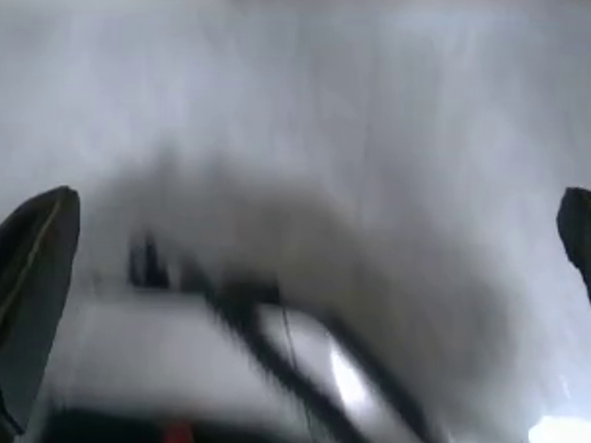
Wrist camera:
What's the range from the camera to pixel (172, 221)? Use mm.
Answer:
It's roughly 802 mm from the lens.
What's the z-distance of pixel (469, 356) from the camera? Use mm.
Answer:
Somewhere near 717 mm.
Pixel (80, 92) and pixel (492, 211): which one is nearer to the camera?
Answer:
Pixel (492, 211), I think.
From the viewpoint of this shot, is pixel (114, 80) under 480 mm away?
Answer:
no
